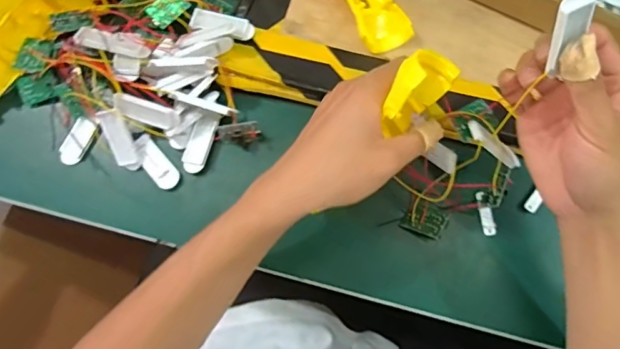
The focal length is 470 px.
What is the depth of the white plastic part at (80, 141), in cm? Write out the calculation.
Endpoints: (90, 119), (64, 164)
Actual size ~ 4.8 cm
Size in the image = sqrt((90 - 64)**2 + (164 - 119)**2) = 52 px
Depth = focal length * actual size / size in the image = 470 * 4.8 / 52 = 43.4 cm
